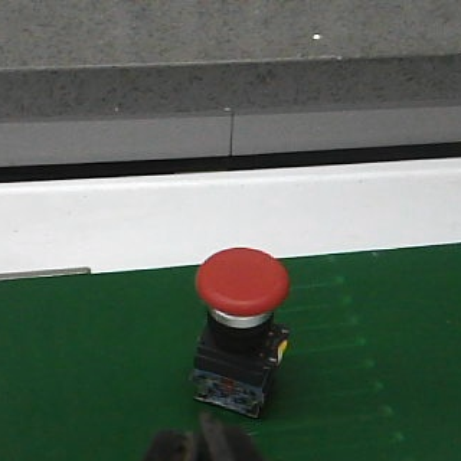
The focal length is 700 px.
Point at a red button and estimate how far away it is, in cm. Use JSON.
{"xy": [242, 281], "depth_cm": 29.2}
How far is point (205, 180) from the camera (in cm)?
57.6
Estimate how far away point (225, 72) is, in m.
0.521
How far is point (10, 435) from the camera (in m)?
0.328
